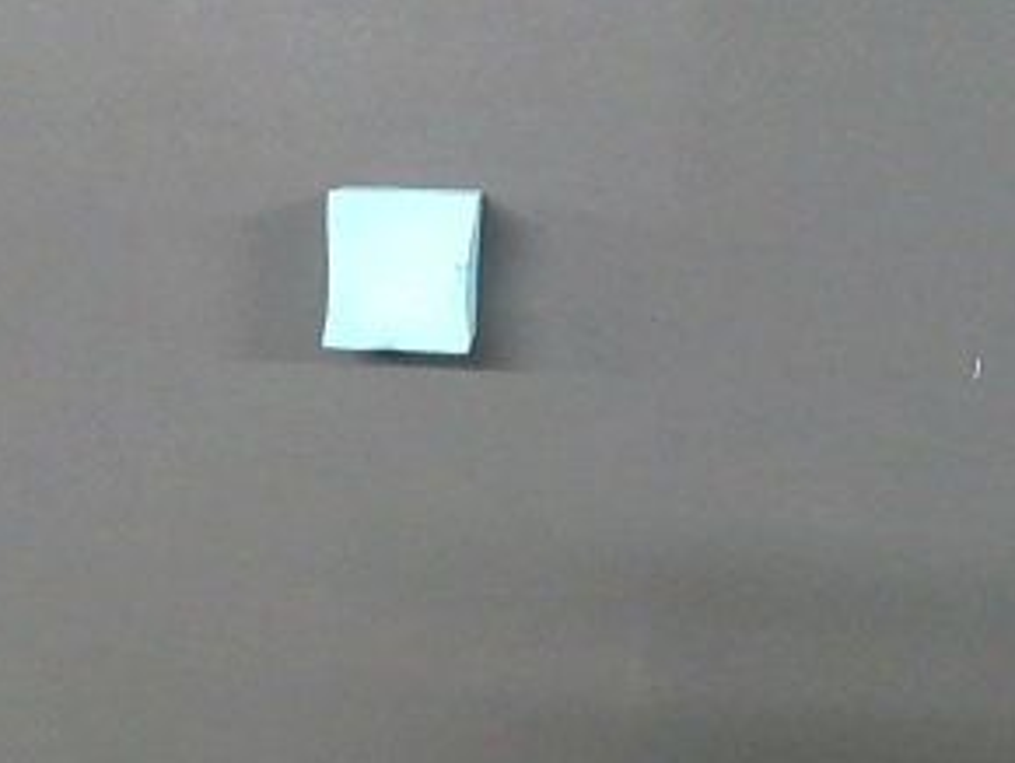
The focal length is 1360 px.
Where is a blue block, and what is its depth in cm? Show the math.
Location: (397, 243)
Endpoints: (397, 353), (404, 192)
Size in the image = sqrt((404 - 397)^2 + (353 - 192)^2) = 161 px
True size ≈ 6.6 cm
Depth = focal length * true size / size in the image = 1360 * 6.6 / 161 = 55.8 cm
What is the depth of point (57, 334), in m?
0.606
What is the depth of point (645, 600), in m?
0.600
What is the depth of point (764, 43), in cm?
55.3
